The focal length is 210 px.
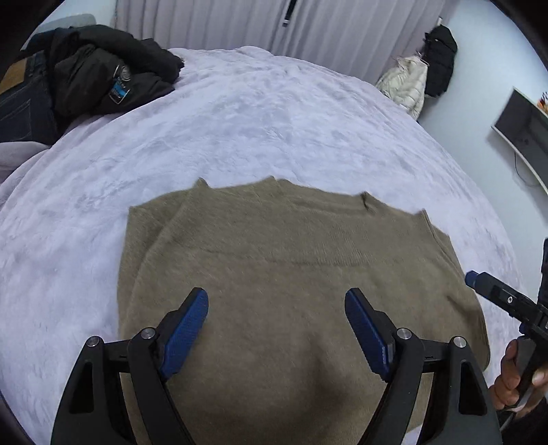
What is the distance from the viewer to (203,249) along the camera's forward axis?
0.18m

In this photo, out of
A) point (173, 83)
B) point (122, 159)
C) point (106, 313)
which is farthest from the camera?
point (173, 83)

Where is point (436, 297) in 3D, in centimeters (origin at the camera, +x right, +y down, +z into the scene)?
(19.7, 7.8, 19.5)

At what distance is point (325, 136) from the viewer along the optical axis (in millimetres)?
375

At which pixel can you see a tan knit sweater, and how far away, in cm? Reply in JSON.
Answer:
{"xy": [274, 260], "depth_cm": 19.5}

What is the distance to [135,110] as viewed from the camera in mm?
315

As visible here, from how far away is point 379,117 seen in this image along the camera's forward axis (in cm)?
57.0

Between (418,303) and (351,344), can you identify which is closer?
(351,344)

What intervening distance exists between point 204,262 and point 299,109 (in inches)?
16.73

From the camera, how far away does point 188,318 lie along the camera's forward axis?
0.09 meters

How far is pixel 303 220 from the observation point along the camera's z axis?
0.759 feet

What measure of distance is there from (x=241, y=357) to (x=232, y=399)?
33 millimetres

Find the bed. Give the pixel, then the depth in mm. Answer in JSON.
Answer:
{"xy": [240, 120], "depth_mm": 330}

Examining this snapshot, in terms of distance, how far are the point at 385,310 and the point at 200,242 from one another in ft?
0.62

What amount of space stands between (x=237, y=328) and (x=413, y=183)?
1.331 ft

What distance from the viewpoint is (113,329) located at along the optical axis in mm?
123

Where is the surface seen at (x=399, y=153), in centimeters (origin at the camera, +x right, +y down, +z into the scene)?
(29.2, -19.1, 41.1)

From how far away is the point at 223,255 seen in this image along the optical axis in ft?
0.60

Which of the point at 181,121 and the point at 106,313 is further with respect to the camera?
the point at 181,121
